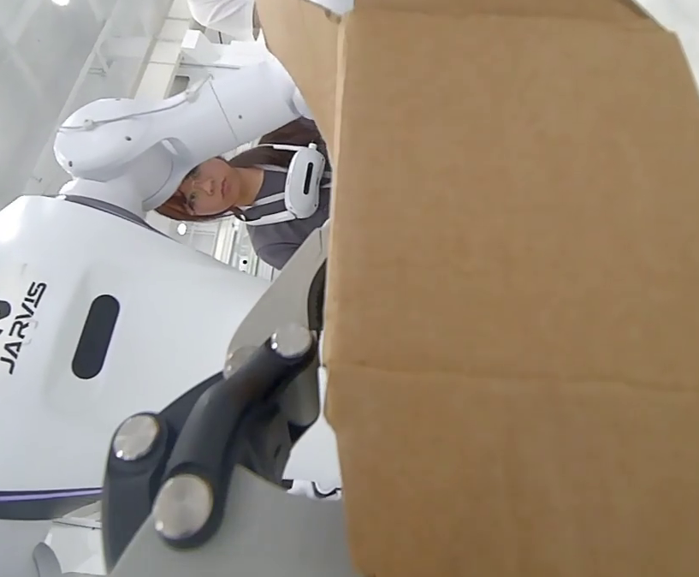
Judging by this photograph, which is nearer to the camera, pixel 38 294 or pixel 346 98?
pixel 346 98

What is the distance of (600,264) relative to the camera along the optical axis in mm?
64

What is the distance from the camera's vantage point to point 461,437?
5.8 cm

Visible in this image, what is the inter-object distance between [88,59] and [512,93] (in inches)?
251.64

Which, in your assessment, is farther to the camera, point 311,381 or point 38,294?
point 38,294

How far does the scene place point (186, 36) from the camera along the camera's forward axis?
5.489 meters

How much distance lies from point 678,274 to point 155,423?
0.092 m

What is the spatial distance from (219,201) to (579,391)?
37.10 inches

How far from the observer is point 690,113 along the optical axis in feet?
0.231

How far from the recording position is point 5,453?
31.7 cm

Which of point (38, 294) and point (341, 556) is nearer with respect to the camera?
point (341, 556)

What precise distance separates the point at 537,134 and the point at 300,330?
2.38 inches

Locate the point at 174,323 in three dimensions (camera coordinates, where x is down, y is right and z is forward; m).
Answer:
(0.032, -0.166, 0.388)

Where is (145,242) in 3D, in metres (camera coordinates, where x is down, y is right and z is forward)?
(-0.045, -0.206, 0.404)

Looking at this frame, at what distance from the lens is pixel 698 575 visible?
53mm

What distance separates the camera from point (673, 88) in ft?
0.236

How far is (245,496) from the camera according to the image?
0.065 meters

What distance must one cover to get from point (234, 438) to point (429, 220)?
0.048m

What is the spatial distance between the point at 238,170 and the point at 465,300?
3.186ft

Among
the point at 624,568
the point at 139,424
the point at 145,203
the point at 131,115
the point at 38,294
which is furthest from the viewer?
the point at 145,203

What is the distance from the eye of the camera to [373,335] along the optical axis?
6.2 centimetres

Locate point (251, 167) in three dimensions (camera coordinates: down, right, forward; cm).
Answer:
(-29.6, -24.5, 97.2)

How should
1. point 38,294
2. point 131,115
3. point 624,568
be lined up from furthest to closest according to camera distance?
1. point 131,115
2. point 38,294
3. point 624,568
